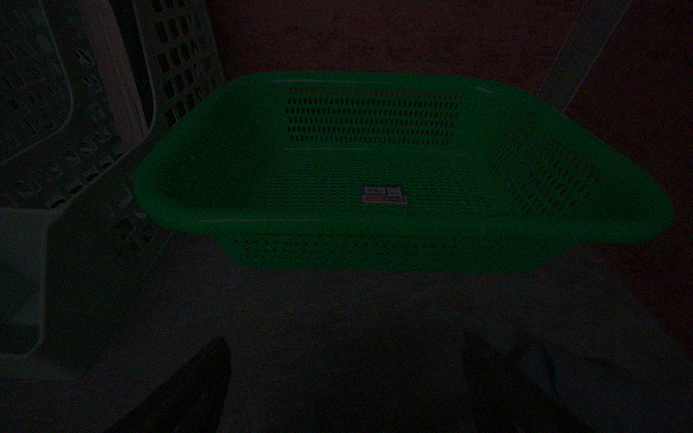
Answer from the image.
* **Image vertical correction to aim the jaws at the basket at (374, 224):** Up
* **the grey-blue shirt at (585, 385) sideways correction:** Right 170 millimeters
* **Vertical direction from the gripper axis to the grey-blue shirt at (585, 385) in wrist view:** Down
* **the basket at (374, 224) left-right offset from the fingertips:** Right 18 millimeters
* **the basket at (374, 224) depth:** 143 millimeters
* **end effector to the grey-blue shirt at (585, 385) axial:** 40 millimeters
